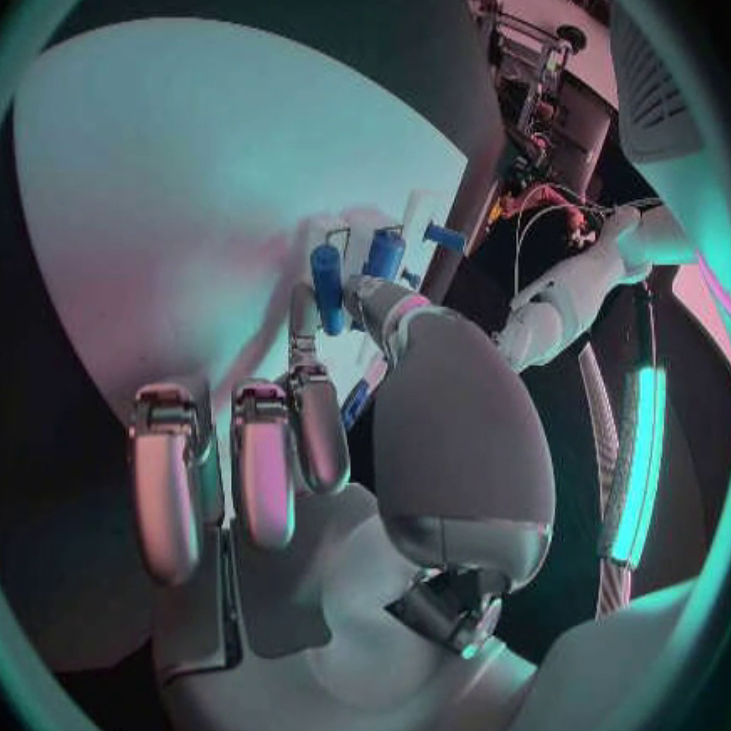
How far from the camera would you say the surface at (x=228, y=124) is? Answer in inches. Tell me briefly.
1.9 in or so.
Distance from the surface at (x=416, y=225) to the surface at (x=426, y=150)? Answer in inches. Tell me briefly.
The distance is about 2.4 in.
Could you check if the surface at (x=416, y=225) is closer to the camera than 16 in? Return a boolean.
true
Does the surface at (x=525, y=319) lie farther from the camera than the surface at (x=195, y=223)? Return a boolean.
true
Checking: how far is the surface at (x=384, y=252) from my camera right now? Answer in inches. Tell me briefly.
Looks like 5.2 in.
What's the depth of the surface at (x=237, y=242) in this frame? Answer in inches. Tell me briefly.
I'd say 3.0 in.
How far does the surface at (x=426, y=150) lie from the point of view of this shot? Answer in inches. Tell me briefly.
About 6.1 in from the camera.
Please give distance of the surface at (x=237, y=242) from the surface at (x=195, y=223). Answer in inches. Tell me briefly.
0.8 in or so.
